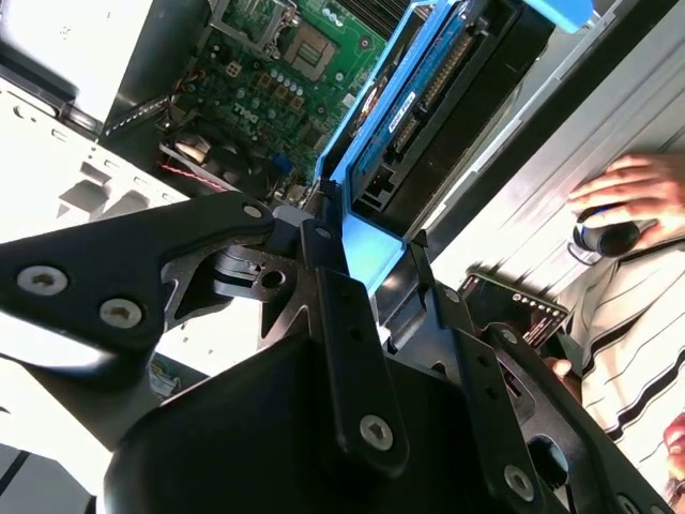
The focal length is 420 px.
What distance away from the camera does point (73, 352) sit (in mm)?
61

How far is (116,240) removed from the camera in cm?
7.9

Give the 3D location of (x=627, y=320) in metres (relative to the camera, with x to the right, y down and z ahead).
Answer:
(0.429, 0.098, 0.627)

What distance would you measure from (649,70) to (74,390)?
0.54 metres

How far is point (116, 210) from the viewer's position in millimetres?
466

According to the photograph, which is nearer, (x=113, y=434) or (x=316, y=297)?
(x=113, y=434)

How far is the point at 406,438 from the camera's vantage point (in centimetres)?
6.7

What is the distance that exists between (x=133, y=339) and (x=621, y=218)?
20.06 inches

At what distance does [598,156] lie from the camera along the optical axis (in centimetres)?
46.7

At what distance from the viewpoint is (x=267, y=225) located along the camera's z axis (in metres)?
0.11

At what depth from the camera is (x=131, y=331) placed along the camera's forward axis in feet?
0.21

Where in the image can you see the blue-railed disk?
(429,107)

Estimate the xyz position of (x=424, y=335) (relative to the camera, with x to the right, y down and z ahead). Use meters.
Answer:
(0.023, 0.022, 0.115)

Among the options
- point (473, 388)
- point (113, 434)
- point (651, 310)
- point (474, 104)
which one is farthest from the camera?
point (651, 310)

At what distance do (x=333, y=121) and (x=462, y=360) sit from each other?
0.38 meters

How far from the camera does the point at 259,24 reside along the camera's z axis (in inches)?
15.16

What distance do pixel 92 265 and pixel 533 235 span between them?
20.75 inches

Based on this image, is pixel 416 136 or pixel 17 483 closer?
pixel 416 136
